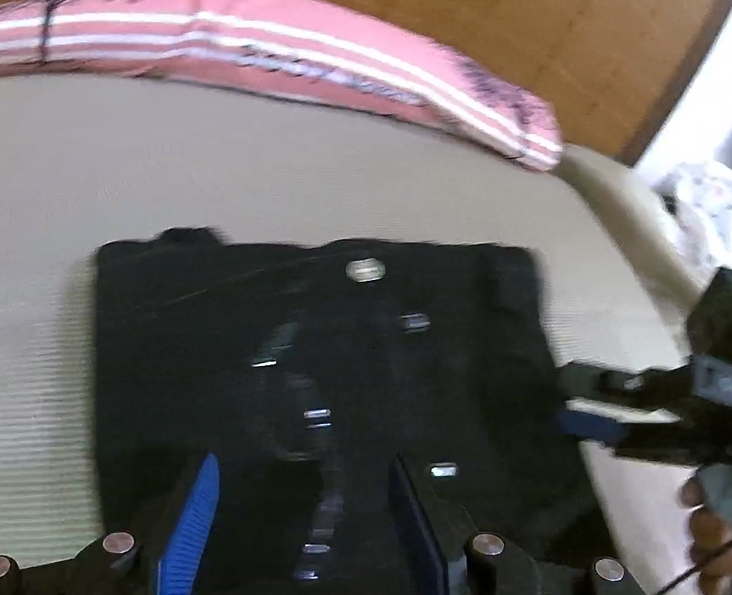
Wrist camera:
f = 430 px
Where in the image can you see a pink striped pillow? (186, 37)
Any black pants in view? yep
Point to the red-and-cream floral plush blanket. not in view
